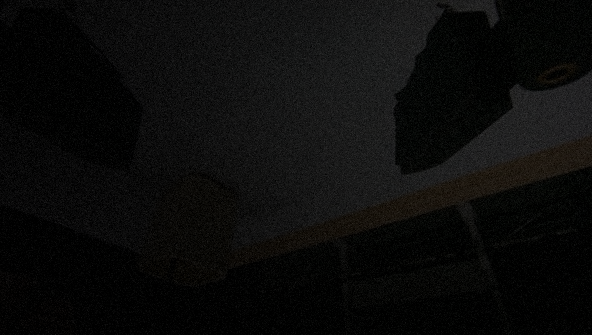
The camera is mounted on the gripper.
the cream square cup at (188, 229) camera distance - 32.8 centimetres
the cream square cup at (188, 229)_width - 10.0 centimetres
